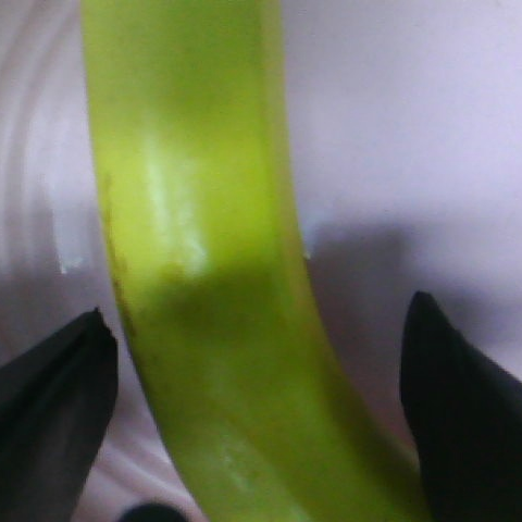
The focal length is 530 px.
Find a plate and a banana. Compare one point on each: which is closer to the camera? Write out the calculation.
Plate: at (454, 125), depth ≈ 13.5 cm
Banana: at (273, 439), depth ≈ 9.5 cm
Depths: 9.5 < 13.5
Answer: banana
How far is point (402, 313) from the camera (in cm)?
14.2
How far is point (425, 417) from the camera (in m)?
0.106
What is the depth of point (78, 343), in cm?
9.6
